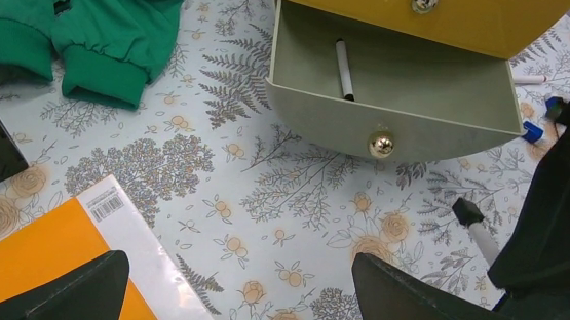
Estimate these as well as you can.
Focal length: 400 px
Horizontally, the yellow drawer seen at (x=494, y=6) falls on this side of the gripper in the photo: right
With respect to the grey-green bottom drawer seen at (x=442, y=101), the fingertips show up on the left side of the frame.
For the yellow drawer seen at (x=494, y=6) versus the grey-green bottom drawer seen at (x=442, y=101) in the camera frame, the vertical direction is up.
